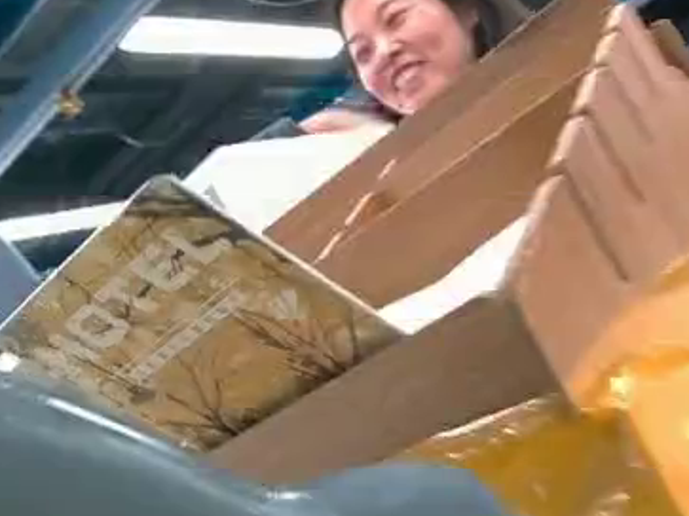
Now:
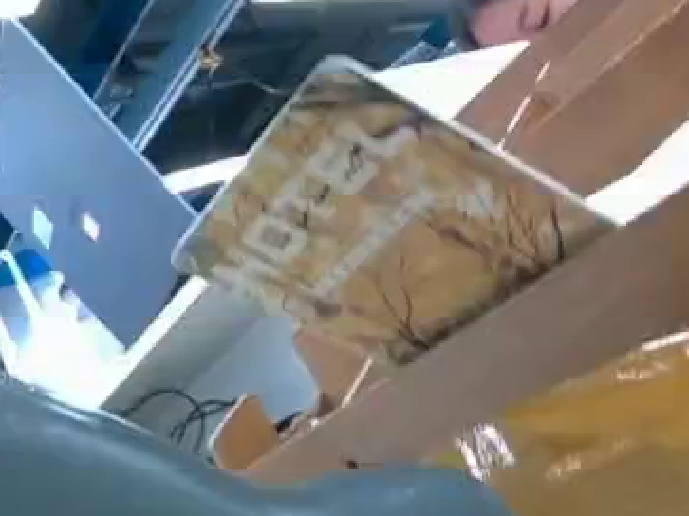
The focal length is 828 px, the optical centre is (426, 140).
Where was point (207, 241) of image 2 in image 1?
[30, 325]
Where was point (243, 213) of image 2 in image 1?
[68, 301]
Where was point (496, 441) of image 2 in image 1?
out of view
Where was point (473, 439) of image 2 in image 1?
out of view
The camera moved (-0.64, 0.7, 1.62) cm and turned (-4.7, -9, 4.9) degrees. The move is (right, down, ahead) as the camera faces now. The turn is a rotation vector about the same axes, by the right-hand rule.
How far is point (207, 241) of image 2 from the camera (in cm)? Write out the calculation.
Match in image 1: (30, 325)
Lens distortion: small
Corrected for the turn = (30, 325) rotated by (4.7, 9, -4.9) degrees = (197, 272)
Disparity in y = 272 − 241 = 31 px
Pixels from centre = 272 − 140 = 132 px
Depth = (focal length × move down − pixels from centre × move ahead) ÷ disparity = (828 × 0.7 − 132 × 1.62) ÷ 31 = (579.6 − 213.84) ÷ 31 = 365.76 ÷ 31 = 11.8 cm
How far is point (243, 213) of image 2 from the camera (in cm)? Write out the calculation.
Match in image 1: (68, 301)
Lens distortion: small
Corrected for the turn = (68, 301) rotated by (4.7, 9, -4.9) degrees = (228, 248)
Disparity in y = 248 − 213 = 35 px
Pixels from centre = 248 − 140 = 108 px
Depth = (focal length × move down − pixels from centre × move ahead) ÷ disparity = (828 × 0.7 − 108 × 1.62) ÷ 35 = (579.6 − 174.96) ÷ 35 = 404.64 ÷ 35 = 11.6 cm
